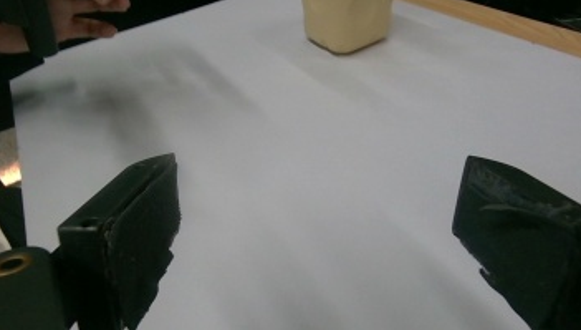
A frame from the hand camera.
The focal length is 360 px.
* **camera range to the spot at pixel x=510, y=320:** 19.0 cm
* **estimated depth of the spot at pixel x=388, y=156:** 28.5 cm
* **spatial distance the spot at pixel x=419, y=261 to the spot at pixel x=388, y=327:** 4.6 cm
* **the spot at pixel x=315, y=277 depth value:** 21.8 cm
